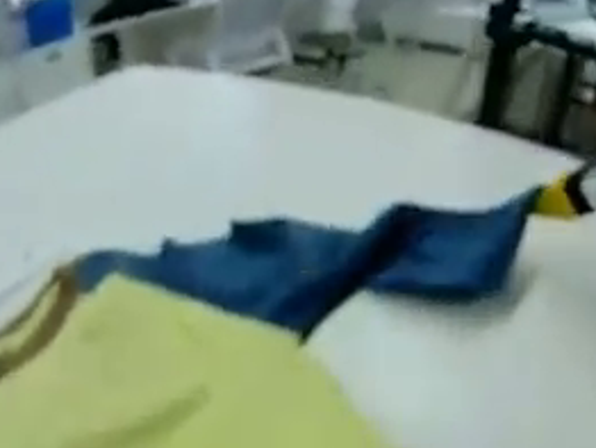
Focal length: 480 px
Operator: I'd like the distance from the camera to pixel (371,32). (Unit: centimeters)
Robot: 317.1 cm
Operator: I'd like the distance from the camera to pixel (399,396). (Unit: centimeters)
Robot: 23.8 cm
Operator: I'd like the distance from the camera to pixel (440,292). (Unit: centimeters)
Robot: 30.2 cm
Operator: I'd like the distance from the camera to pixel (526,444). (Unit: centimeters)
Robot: 20.2 cm
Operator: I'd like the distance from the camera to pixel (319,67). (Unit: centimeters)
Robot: 374.3 cm
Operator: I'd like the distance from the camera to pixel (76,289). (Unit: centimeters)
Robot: 33.3 cm
